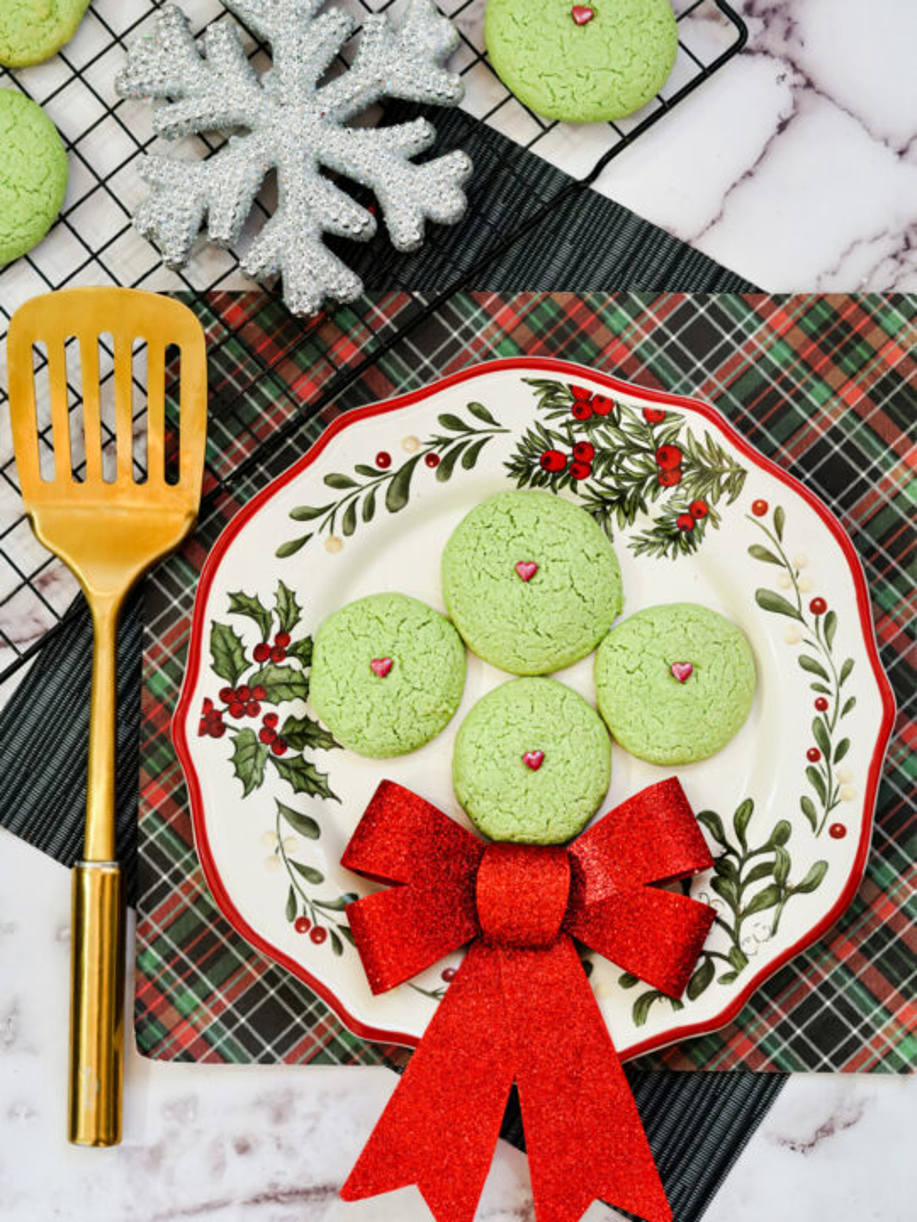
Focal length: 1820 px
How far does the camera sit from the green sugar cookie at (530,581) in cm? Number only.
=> 68.4
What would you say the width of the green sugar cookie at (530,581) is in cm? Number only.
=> 7.0
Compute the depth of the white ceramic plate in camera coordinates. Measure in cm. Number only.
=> 71.0
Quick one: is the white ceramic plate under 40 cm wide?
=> Yep
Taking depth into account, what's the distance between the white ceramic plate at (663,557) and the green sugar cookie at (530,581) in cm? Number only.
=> 6.0
